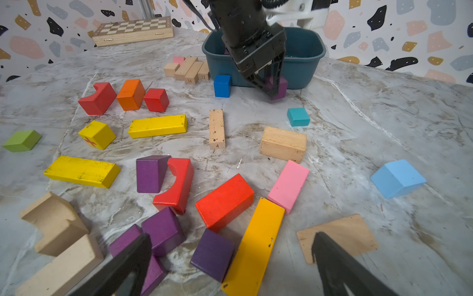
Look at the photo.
(1) If I crop a thin strip at a time from the right side, which of the teal cube at pixel x=298, y=115 or the light blue cube at pixel x=396, y=179 stays in the picture longer?
Solution: the teal cube
(2) After an up-down flip of the picture, where would the light blue cube at pixel x=396, y=179 sit relative to the purple brick at pixel x=151, y=165: right or left?
Solution: right
(3) Would you disagree or agree with calling it a mistake to say the purple brick at pixel x=151, y=165 is right of the gripper from the camera's view?
Solution: agree
(4) Sliding the purple cube at pixel x=211, y=259 straight sideways in the image until it meets the teal cube at pixel x=298, y=115, which direction would it travel: left or right?
Solution: right
(5) Would a camera move just long enough to touch the purple brick at pixel x=151, y=165 be too short to touch the purple cube at pixel x=211, y=259?
Solution: no
(6) In OpenGL-style texture coordinates with v = 0 at the bottom of the image, which has the greater v, the purple brick at pixel x=151, y=165 or the teal cube at pixel x=298, y=115?
Solution: the teal cube
